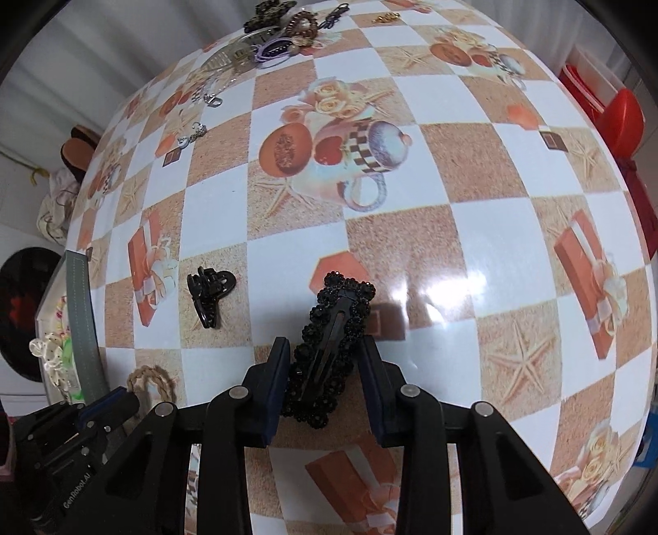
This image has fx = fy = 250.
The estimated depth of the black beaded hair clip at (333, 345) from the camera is 11cm.
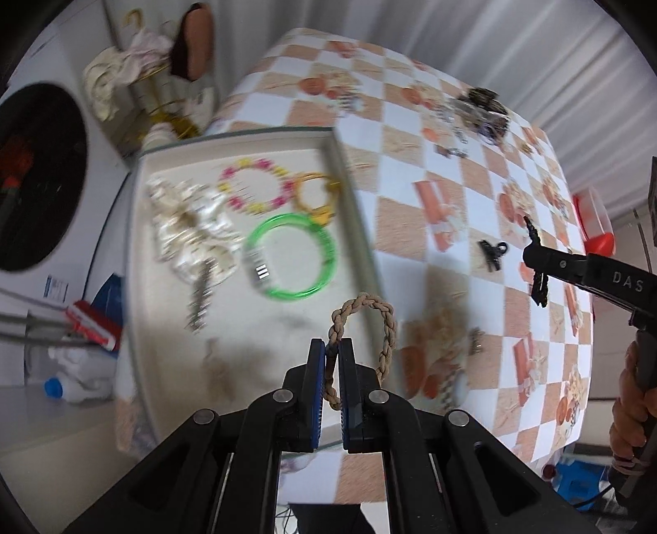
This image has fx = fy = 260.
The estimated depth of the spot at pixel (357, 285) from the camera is 23cm.
